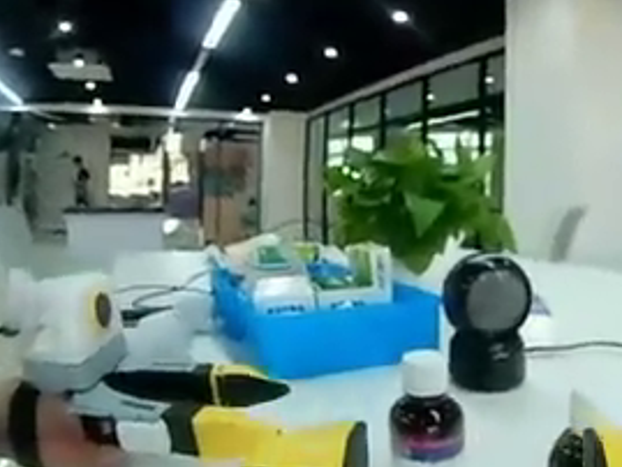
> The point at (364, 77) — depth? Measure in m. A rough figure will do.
Roughly 5.91 meters from the viewpoint.
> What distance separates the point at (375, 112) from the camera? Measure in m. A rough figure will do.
6.09 meters from the camera.
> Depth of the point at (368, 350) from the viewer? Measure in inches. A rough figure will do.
Roughly 22 inches.
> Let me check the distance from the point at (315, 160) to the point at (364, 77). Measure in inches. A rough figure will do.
54 inches
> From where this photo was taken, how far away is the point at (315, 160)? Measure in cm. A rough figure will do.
The camera is 672 centimeters from the point at (315, 160).
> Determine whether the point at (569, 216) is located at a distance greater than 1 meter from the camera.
Yes.
